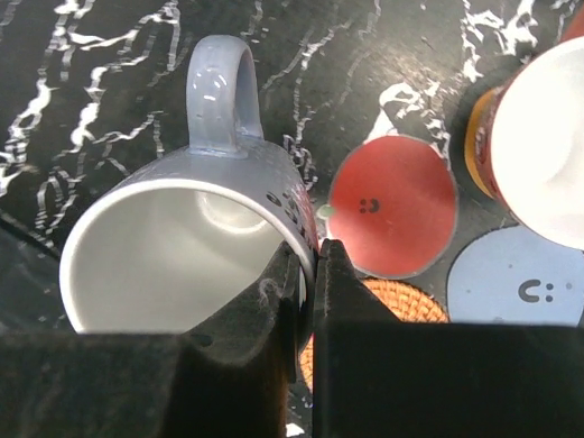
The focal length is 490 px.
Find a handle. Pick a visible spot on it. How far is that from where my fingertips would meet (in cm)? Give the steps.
Where the fingertips would meet: at (311, 251), depth ≈ 14.9 cm
Handle: at (222, 76), depth ≈ 13.0 cm
Forward = object depth − fingertip depth = 13.0 − 14.9 = -1.9 cm
Right of the fingertips ≈ -2.3 cm
Down from the fingertips ≈ -4.9 cm
Distance = √(forward² + right² + down²) = √((-1.9)² + (-2.3)² + (-4.9)²) = 5.7 cm
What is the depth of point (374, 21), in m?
0.287
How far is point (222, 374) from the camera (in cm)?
4.6
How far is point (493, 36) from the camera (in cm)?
28.2
